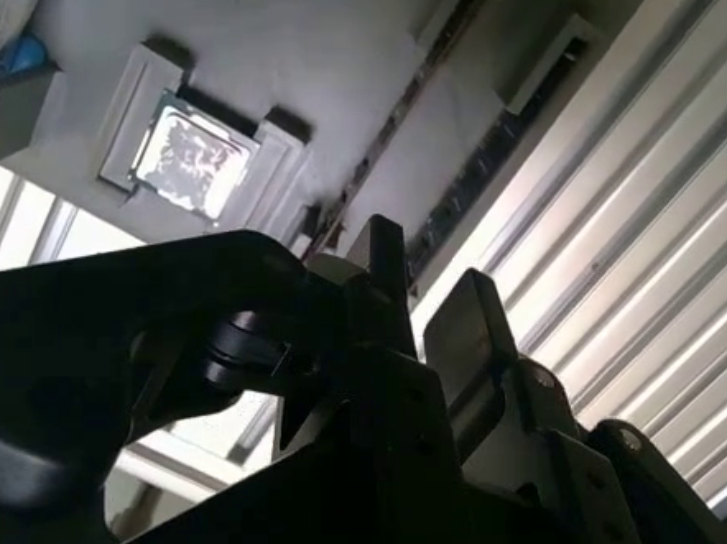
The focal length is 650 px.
Q: How far into the scene is point column 560, row 245, counting from the camera?
A: It's roughly 26 cm from the lens.
Q: How much distance separates the camera from point column 221, row 114?
A: About 24 cm from the camera.
Q: What's the 3D distance point column 418, row 94 to point column 236, row 104?
A: Roughly 7 cm in a straight line.
Q: camera to point column 188, row 408 distance pls
A: Depth: 10 cm.
Q: Depth of point column 236, row 104 from the viewer?
A: It's roughly 24 cm from the lens.
